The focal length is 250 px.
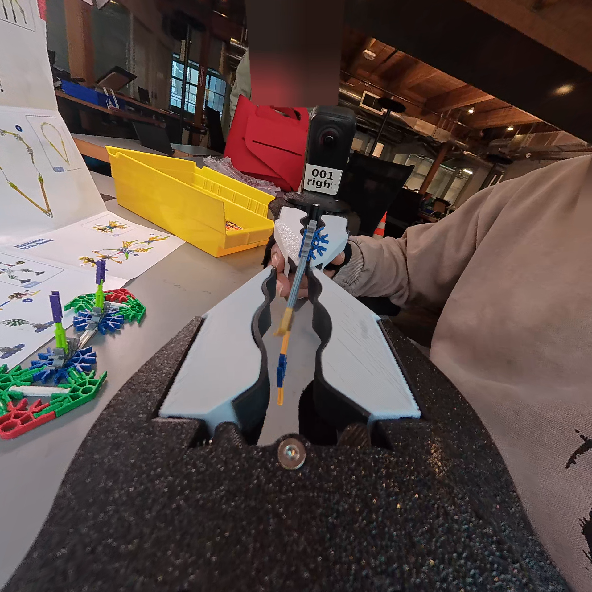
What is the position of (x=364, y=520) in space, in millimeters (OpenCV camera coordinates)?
(12, 39, 43)

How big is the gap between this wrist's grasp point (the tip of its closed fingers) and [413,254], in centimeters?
35.9

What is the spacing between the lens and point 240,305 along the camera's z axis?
0.10m

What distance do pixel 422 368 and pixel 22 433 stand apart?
22.9 centimetres

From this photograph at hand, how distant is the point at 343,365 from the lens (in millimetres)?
77

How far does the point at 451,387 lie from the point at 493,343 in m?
0.26

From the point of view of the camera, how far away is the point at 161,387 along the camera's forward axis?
2.74 inches

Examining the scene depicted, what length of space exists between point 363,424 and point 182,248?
44.7 cm

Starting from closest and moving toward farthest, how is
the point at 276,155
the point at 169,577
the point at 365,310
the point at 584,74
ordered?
the point at 169,577
the point at 365,310
the point at 276,155
the point at 584,74

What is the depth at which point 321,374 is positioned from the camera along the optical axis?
0.243 feet

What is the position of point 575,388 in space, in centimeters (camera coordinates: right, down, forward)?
(22.4, 7.4, 19.9)

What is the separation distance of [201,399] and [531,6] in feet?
16.38

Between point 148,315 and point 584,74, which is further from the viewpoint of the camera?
point 584,74

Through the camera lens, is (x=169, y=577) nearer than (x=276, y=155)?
Yes

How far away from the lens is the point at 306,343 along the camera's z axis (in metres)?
0.32

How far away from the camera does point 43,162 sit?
34.3 cm

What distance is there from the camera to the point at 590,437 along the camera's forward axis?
182mm

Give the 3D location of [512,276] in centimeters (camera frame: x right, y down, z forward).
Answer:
(24.2, -2.2, 27.8)

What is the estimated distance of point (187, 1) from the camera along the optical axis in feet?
14.51

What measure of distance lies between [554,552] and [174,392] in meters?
0.29

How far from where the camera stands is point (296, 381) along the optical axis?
0.26m

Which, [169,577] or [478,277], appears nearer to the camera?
[169,577]

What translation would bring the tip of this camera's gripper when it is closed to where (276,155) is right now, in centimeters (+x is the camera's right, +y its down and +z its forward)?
(-7.3, -50.0, 75.6)

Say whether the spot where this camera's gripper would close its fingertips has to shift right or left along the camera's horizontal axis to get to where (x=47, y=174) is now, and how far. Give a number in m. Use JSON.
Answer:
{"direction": "left", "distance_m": 0.348}

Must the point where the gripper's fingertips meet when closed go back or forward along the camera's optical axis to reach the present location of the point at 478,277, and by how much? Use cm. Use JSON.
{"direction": "forward", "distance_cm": 16.9}

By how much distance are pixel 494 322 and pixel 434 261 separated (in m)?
0.17

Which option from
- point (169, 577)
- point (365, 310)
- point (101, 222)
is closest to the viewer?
point (169, 577)
